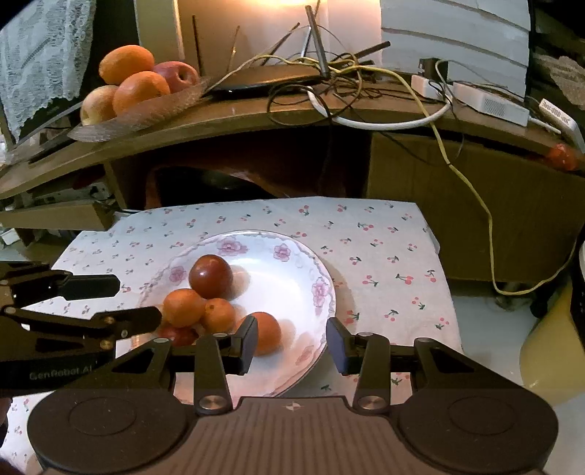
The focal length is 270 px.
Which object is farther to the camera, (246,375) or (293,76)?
(293,76)

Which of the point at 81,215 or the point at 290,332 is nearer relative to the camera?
the point at 290,332

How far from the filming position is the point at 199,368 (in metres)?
0.07

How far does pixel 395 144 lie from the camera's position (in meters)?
0.29

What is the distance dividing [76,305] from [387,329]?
14.48 inches

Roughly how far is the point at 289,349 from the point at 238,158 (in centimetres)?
30.2

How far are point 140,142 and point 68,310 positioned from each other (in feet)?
0.80

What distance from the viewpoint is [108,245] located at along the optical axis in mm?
346

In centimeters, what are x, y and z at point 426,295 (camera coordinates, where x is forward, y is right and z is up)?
(23.2, 12.4, -3.6)

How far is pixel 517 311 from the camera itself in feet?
1.59

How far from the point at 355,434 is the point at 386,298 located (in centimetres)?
20.5

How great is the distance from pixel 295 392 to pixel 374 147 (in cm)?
27.6

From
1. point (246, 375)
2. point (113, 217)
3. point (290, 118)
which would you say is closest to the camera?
point (246, 375)

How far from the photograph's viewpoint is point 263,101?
32.7cm

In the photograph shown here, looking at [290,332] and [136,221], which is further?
[136,221]

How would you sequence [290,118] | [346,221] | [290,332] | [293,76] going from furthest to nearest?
[293,76] → [346,221] → [290,118] → [290,332]

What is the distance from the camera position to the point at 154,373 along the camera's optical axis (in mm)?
63

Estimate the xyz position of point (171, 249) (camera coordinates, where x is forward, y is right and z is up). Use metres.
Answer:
(0.321, -0.158, 0.010)

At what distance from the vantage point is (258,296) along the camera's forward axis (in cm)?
24.8

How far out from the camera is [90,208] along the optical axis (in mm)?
344

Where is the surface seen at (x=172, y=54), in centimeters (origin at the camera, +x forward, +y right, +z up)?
(37.5, -23.7, 39.3)

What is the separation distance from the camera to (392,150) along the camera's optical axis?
294 mm

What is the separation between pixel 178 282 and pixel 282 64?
46.3 cm
